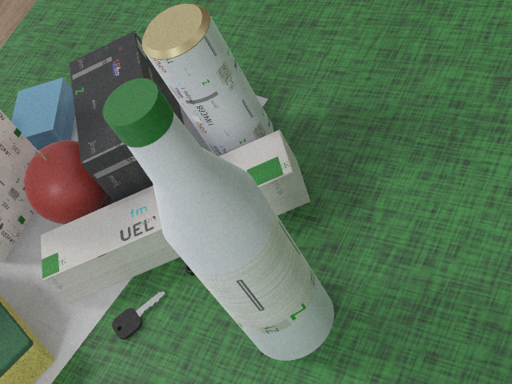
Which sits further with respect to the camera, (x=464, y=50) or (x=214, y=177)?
(x=464, y=50)

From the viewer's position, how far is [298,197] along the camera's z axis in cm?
62.8

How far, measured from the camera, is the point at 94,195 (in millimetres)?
681

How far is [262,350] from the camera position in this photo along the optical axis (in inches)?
22.41

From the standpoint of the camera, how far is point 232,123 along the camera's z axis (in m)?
0.641

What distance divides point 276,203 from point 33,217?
238mm

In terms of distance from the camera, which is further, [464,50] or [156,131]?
[464,50]

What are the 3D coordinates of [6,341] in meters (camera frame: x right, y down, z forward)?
(-0.181, 0.109, 0.621)

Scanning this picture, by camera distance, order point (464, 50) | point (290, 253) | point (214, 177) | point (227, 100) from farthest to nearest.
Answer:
point (464, 50)
point (227, 100)
point (290, 253)
point (214, 177)

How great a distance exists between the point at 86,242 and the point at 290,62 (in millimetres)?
234

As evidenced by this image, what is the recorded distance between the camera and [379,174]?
62.6 centimetres

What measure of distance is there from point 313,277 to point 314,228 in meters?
0.082

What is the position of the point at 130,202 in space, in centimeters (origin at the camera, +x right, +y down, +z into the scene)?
(-9.6, 0.8, 65.0)

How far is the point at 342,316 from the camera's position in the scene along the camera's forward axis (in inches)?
22.41

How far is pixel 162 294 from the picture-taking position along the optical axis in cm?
63.4

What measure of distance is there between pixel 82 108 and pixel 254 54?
169 mm

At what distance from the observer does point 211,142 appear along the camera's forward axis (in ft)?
2.169

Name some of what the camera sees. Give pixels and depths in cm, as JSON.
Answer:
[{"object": "can", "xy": [205, 78], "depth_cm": 60.3}, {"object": "key", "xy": [134, 318], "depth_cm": 63.1}]
